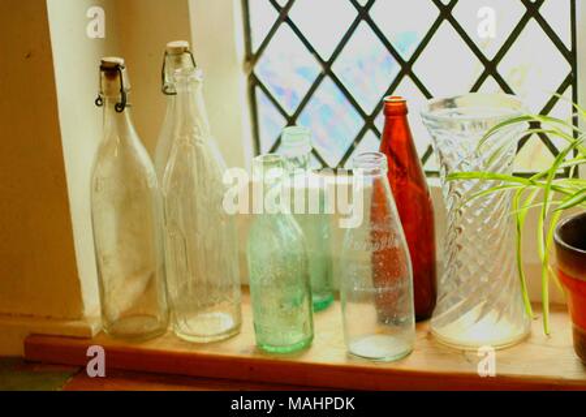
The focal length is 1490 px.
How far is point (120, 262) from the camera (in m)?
1.691
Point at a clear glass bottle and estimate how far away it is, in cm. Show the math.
Location: (125, 219)
Edges: (112, 57), (136, 336)
Apparent span = sqrt((136 - 112)^2 + (336 - 57)^2) = 280 px
Actual span: about 31.6 cm
Depth = focal length * actual span / apparent span = 1490 * 31.6 / 280 = 168.2 cm
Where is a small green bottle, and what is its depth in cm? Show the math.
Location: (279, 267)
Edges: (266, 155), (287, 351)
Apparent span = sqrt((287 - 266)^2 + (351 - 155)^2) = 197 px
Actual span: about 21.6 cm
Depth = focal length * actual span / apparent span = 1490 * 21.6 / 197 = 163.4 cm
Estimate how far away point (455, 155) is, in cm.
159.6
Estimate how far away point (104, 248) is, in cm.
167.7
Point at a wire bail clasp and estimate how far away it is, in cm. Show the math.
Location: (120, 76)
Edges: (112, 59), (117, 112)
Apparent span = sqrt((117 - 112)^2 + (112 - 59)^2) = 53 px
Actual span: about 5.8 cm
Depth = focal length * actual span / apparent span = 1490 * 5.8 / 53 = 163.1 cm
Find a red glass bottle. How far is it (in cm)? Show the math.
Location: (412, 201)
Edges: (391, 97), (430, 316)
Apparent span = sqrt((430 - 391)^2 + (316 - 97)^2) = 222 px
Actual span: about 24.6 cm
Depth = focal length * actual span / apparent span = 1490 * 24.6 / 222 = 165.1 cm
